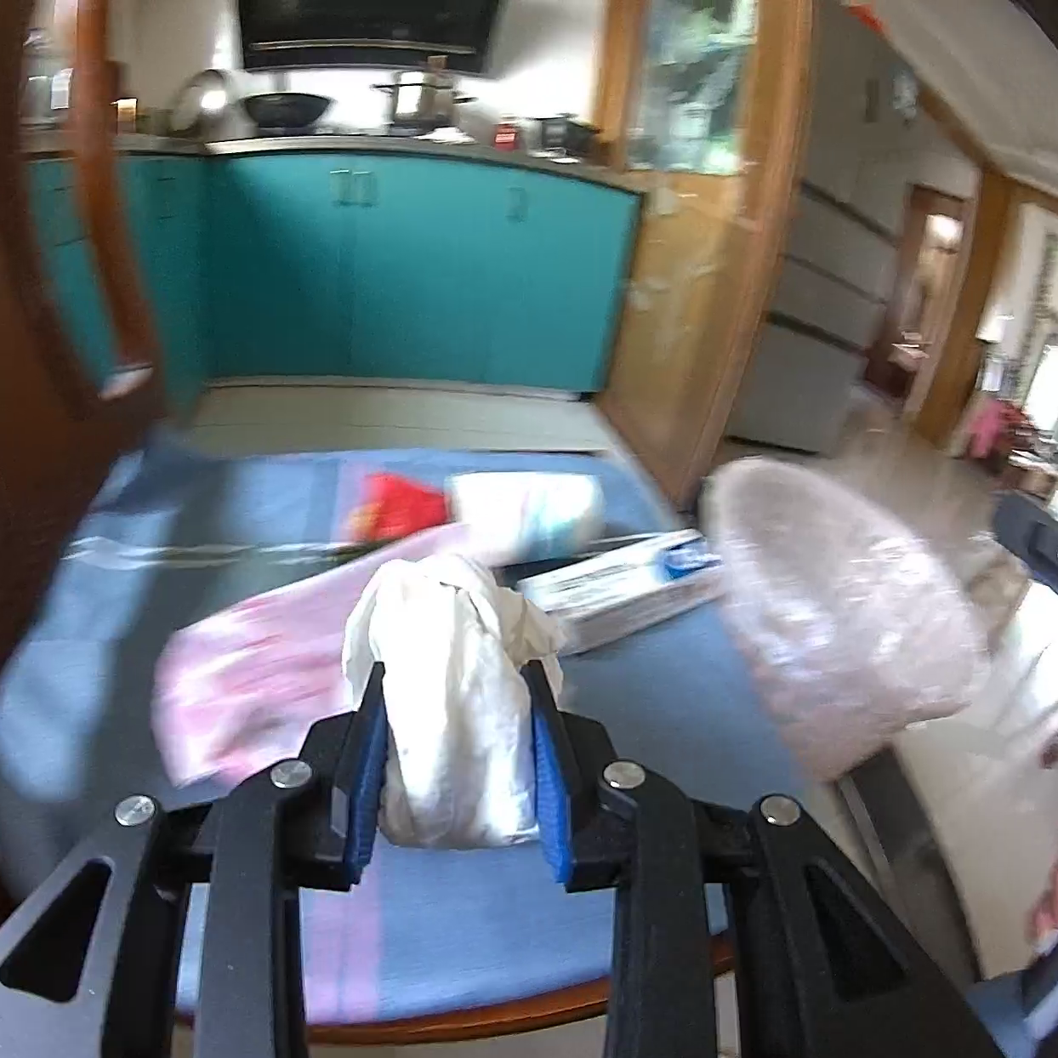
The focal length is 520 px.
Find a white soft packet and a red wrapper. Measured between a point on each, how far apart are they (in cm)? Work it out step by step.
White soft packet: pixel (527, 506), depth ≈ 33.0 cm
Red wrapper: pixel (400, 501), depth ≈ 31.5 cm
Difference in the image plane ≈ 7.9 cm
Depth difference = 33.0 - 31.5 = 1.5 cm
Total distance = √(difference in the image plane² + depth difference²) = √(7.9² + 1.5²) = 8.0 cm
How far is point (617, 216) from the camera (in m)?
1.294
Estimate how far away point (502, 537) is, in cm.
31.7
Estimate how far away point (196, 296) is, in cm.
120.0
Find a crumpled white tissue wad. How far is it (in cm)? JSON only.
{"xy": [458, 723], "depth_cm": 9.1}
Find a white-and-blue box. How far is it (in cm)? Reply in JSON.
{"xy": [630, 586], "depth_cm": 30.0}
